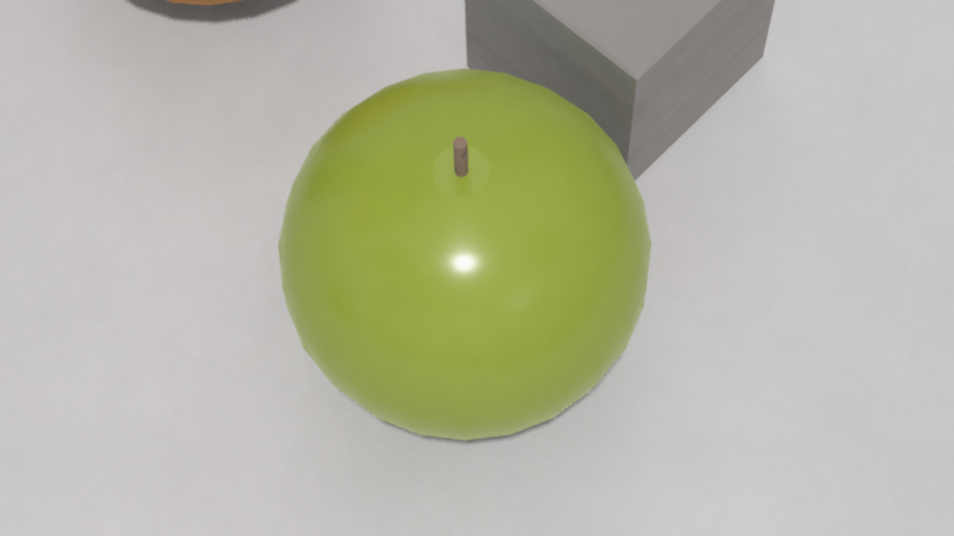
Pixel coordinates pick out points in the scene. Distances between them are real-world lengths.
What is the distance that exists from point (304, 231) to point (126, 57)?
0.10 m

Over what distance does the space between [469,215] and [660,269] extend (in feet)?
0.26

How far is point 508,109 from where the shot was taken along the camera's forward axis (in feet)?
1.20

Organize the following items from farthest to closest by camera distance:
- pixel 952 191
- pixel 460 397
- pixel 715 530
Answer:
pixel 952 191
pixel 715 530
pixel 460 397

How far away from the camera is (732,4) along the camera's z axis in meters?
0.40

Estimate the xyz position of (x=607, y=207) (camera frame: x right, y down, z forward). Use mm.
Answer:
(24, -11, 363)

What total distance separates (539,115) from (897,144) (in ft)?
0.34

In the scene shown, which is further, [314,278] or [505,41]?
[505,41]

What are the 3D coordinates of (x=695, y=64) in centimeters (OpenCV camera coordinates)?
(4.5, -4.2, 40.9)

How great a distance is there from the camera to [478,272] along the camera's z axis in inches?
13.79

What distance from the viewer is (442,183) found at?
0.35 m

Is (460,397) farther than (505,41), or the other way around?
(505,41)

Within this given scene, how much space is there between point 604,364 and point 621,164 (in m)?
0.04

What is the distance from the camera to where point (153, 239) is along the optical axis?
425 millimetres

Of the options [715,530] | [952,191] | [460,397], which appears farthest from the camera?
[952,191]

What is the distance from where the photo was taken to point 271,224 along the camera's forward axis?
426 mm

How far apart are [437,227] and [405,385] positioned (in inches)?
1.21

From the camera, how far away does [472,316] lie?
351 mm

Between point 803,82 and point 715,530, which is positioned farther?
point 803,82

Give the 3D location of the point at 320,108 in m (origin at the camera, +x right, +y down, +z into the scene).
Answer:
(-0.035, -0.036, 0.439)

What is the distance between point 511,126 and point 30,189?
0.412 ft

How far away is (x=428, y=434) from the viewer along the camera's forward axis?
380 mm

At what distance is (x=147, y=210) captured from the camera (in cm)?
42.8
